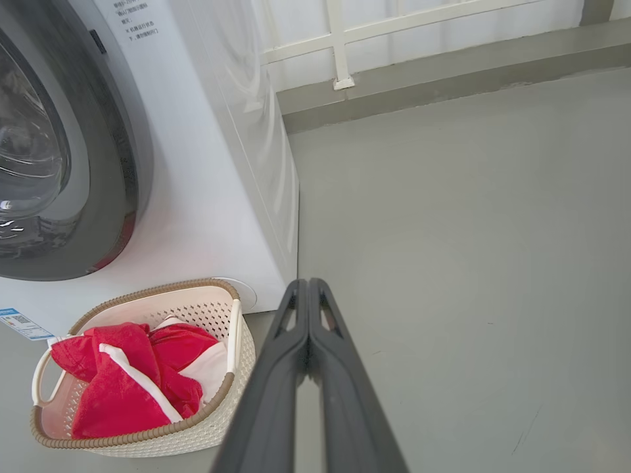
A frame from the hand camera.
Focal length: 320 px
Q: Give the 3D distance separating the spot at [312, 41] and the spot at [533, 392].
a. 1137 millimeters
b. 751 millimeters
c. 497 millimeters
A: a
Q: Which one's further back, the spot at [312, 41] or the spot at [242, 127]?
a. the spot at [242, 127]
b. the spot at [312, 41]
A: b
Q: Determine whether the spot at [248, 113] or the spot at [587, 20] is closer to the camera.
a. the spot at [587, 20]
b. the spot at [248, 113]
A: b
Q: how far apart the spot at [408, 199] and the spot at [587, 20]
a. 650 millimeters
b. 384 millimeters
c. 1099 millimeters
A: c
